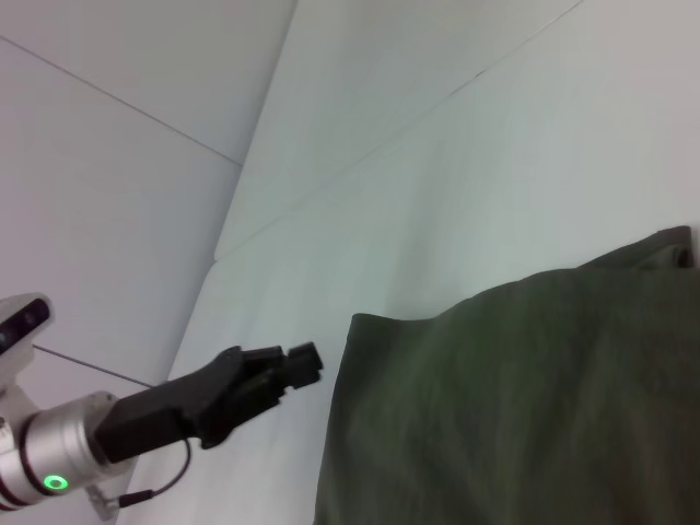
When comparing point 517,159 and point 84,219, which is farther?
point 84,219

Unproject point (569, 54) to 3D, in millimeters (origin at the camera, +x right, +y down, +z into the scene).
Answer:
(139, -138, 436)

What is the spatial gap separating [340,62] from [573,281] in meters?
0.650

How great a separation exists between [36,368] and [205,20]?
61.7 centimetres

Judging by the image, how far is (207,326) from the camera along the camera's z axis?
88.8 centimetres

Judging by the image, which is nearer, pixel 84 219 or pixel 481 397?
pixel 481 397

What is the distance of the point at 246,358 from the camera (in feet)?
1.414

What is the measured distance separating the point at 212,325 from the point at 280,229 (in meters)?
0.172

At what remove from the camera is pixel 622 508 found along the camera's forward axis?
230 mm

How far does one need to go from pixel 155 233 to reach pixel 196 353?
223mm

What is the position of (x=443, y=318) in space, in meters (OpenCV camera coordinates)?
(0.047, 0.029, 0.357)

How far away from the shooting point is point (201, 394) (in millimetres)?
408

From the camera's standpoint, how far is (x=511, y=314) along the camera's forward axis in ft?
0.993

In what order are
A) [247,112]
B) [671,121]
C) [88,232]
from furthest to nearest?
1. [247,112]
2. [88,232]
3. [671,121]

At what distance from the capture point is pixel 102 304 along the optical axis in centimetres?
93.8

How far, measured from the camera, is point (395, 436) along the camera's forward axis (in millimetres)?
333

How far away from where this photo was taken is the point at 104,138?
985mm

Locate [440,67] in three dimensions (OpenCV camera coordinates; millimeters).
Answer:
(75, -178, 597)

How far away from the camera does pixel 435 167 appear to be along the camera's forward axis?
526mm

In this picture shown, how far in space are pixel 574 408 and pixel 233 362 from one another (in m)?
0.237

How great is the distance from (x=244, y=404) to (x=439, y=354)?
13.9cm

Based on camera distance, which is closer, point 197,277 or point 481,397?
point 481,397

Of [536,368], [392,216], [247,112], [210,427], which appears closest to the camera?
[536,368]
